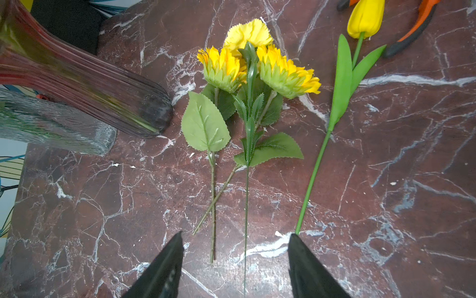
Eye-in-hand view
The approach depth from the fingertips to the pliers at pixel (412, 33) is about 17.2 cm.
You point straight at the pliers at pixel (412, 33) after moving 21.1 cm right and 11.1 cm up.
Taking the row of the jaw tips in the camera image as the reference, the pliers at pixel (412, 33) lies above it.
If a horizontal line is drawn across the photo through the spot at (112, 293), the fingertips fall above it.
